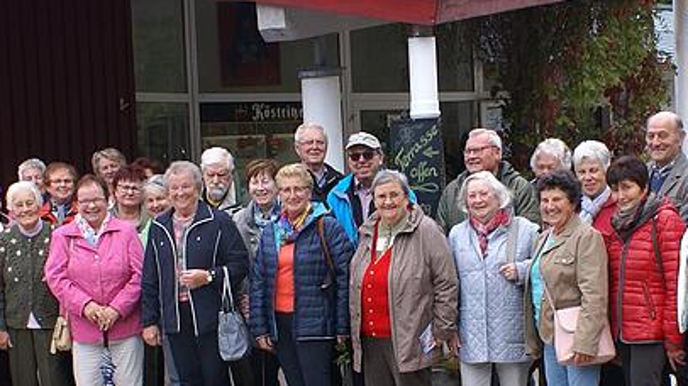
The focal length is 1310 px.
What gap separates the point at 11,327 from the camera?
7814 millimetres

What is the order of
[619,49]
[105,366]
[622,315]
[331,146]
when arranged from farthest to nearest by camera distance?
1. [619,49]
2. [331,146]
3. [105,366]
4. [622,315]

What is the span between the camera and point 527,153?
12.1 metres

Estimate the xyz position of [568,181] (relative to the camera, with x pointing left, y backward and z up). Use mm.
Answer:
(-1111, -6551, 54)

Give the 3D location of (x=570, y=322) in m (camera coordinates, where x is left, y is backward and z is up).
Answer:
(-1.11, -6.51, -0.64)

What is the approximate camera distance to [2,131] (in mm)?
11560

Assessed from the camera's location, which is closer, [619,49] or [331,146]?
[331,146]

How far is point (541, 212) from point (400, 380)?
1165 mm

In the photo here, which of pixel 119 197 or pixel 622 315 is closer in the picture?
pixel 622 315

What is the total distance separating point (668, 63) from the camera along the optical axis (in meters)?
12.5

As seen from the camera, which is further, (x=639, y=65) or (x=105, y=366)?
(x=639, y=65)

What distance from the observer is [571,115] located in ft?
38.8

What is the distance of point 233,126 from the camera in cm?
1350

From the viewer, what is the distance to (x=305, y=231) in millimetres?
7154

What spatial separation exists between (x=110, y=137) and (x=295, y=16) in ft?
17.5

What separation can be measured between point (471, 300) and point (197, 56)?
706 cm

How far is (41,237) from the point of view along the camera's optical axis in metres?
7.79

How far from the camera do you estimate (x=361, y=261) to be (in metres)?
7.03

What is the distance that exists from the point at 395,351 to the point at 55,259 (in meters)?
2.11

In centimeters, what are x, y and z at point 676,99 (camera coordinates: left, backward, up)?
(-322, -1285, 91)

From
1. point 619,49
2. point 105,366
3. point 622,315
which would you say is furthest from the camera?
point 619,49

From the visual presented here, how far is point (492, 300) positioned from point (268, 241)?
1.28 m

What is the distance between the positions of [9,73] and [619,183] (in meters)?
6.89
